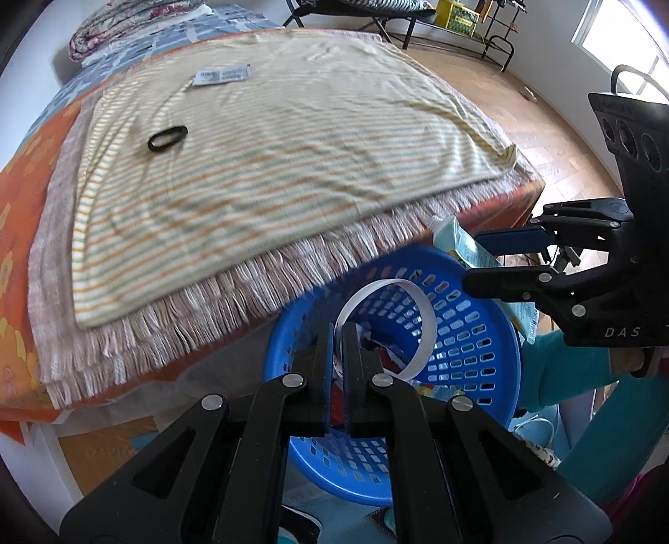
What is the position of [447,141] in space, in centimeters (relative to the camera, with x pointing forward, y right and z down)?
(25.5, 12.9, -14.2)

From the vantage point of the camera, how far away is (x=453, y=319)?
29.7 centimetres

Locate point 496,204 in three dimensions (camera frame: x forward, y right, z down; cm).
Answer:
(24.1, 17.8, -6.6)

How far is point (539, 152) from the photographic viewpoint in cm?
96.7

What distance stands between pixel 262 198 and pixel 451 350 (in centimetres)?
30.4

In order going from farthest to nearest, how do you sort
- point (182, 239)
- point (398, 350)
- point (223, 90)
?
point (398, 350) → point (223, 90) → point (182, 239)

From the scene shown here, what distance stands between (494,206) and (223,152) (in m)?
0.28

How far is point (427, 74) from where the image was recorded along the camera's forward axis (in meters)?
0.36

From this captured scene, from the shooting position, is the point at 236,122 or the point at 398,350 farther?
the point at 398,350

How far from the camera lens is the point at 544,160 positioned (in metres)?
0.94

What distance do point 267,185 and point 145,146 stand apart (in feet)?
0.49

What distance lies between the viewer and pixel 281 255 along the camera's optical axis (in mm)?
165

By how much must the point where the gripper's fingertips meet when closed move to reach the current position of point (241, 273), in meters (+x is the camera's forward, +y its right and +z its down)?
(0.025, -0.059, -0.029)

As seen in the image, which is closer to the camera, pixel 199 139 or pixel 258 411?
pixel 258 411

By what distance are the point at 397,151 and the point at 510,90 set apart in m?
2.24

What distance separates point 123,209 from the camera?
155 millimetres

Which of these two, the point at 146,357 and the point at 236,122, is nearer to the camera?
the point at 146,357

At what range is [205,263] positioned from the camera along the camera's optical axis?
15.1 centimetres

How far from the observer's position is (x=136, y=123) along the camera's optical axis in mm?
198

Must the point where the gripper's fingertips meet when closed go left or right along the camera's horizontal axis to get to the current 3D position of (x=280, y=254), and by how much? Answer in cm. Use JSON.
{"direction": "left", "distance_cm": 3.5}

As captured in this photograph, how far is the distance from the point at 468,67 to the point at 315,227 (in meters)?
2.20

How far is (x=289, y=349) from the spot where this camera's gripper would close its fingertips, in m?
0.10

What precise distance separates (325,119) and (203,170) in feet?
0.42

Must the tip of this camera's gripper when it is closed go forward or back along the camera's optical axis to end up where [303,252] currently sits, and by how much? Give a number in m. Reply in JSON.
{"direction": "forward", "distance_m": 0.039}

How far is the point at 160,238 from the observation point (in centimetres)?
15.4

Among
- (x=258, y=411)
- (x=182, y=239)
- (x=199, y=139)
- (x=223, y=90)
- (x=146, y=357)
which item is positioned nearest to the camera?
(x=258, y=411)

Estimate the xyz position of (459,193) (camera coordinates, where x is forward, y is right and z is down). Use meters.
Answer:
(0.224, 0.121, -0.069)
